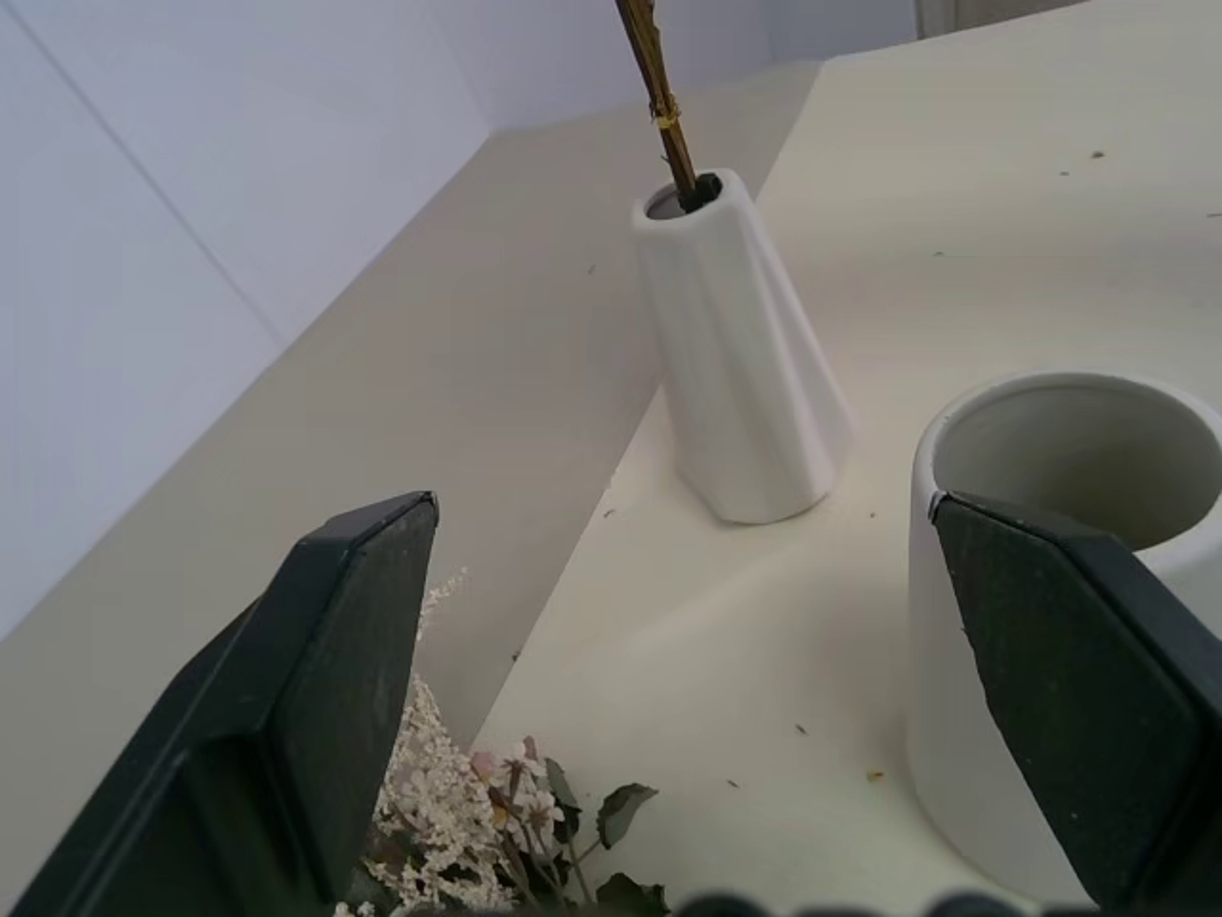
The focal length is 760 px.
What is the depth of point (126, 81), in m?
0.563
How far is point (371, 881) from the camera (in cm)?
21.5
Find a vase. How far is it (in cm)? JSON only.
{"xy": [736, 354], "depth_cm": 28.5}
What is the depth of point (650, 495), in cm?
38.1
